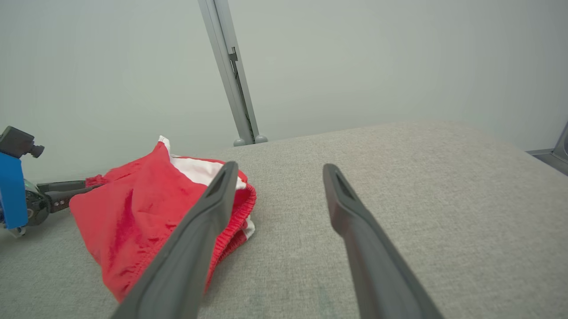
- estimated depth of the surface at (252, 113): 63.0 centimetres
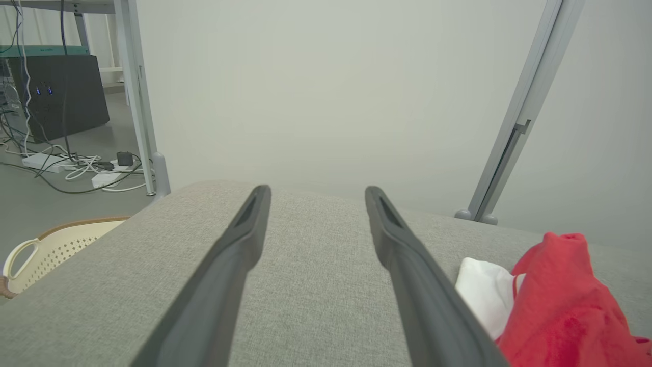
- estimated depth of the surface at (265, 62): 62.6 centimetres
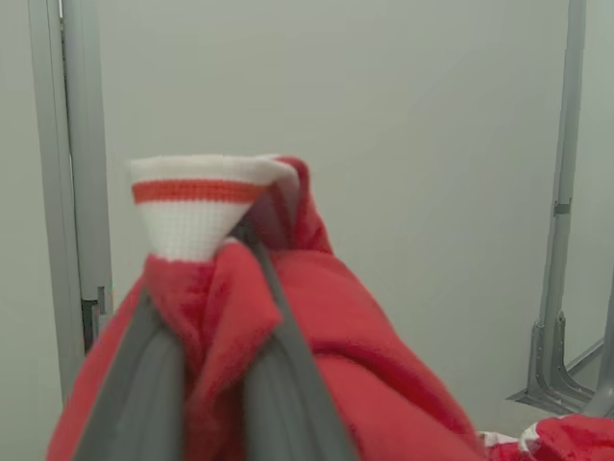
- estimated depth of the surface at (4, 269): 43.0 centimetres
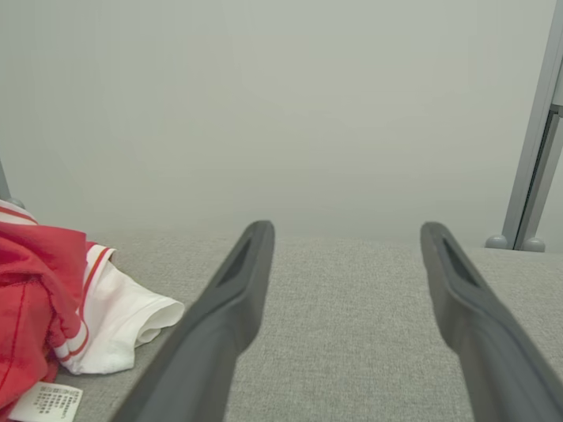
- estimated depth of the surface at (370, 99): 62.0 centimetres
